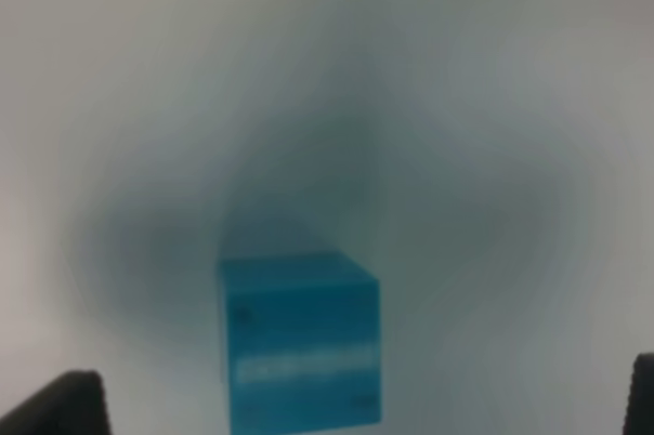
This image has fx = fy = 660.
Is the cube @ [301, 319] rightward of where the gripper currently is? No.
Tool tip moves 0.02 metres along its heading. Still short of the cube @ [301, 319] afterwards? Yes.
